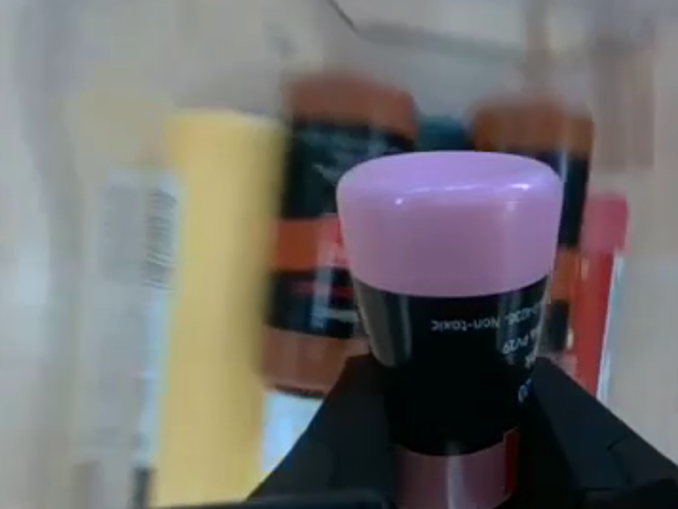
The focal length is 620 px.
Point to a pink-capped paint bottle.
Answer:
[452, 342]

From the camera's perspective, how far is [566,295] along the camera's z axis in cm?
17.2

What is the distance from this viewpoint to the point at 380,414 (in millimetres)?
80

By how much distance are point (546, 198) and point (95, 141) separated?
0.595 ft

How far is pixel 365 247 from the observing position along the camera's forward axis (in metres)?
0.077

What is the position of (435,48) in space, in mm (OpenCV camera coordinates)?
(36, -76, 228)

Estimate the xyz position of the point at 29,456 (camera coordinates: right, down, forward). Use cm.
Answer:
(-10.5, 6.9, 21.4)

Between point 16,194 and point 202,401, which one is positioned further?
point 16,194

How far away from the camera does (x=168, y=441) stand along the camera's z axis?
0.170 metres

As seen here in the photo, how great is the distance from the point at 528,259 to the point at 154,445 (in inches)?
5.28

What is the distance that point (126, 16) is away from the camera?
21.6 centimetres

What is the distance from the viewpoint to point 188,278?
0.567 feet

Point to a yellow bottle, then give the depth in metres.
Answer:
[211,301], 0.172 metres

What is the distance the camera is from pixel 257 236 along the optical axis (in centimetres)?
17.3

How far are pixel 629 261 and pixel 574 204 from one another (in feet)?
0.303

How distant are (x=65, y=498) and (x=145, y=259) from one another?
8.8 centimetres

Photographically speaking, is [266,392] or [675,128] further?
[675,128]

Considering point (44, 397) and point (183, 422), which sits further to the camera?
point (44, 397)

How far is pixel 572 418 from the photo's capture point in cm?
7.3
